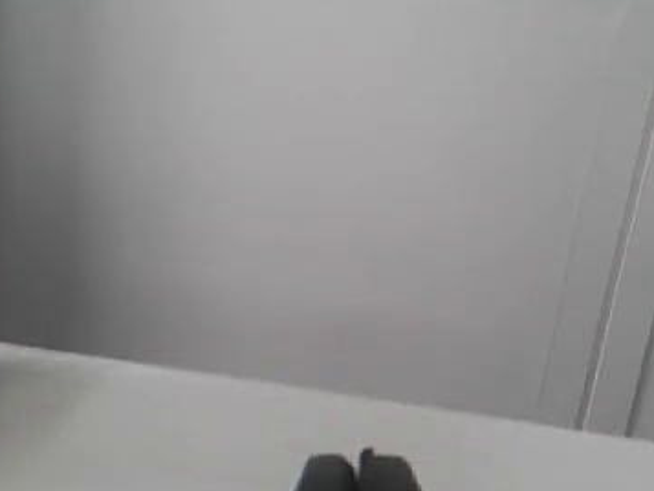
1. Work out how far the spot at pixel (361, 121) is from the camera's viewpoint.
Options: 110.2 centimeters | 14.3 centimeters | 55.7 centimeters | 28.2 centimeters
110.2 centimeters
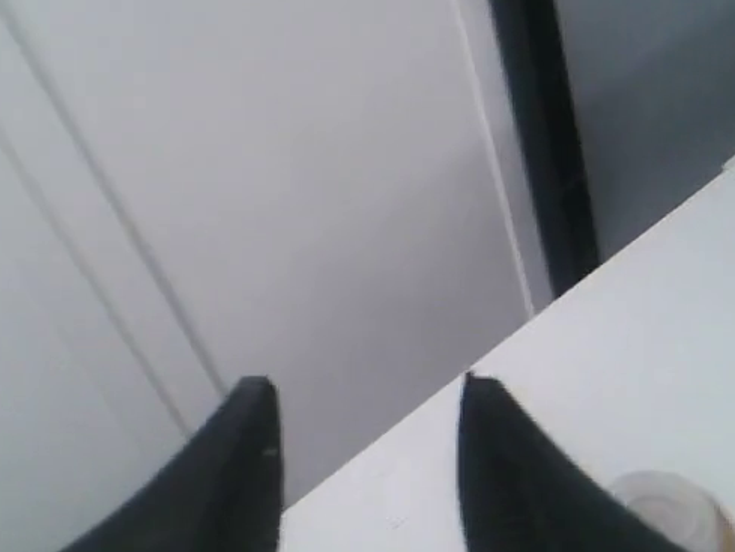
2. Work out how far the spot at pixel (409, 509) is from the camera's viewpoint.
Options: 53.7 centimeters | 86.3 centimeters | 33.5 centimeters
53.7 centimeters
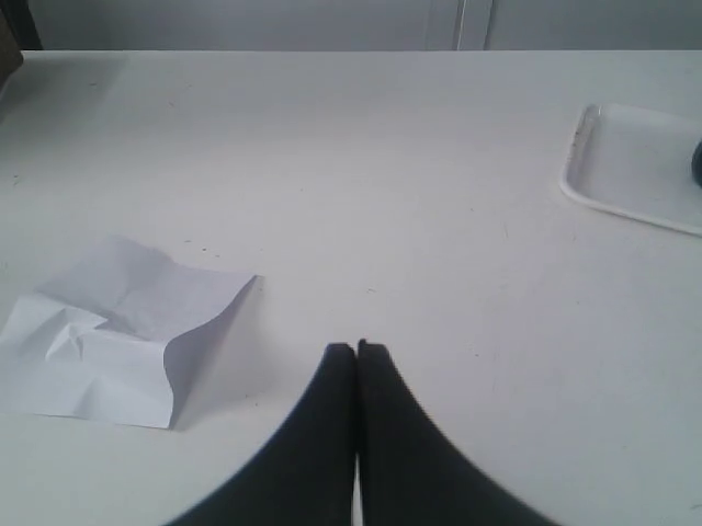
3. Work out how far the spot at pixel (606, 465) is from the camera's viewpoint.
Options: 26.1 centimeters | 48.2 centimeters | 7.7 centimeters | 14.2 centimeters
26.1 centimeters
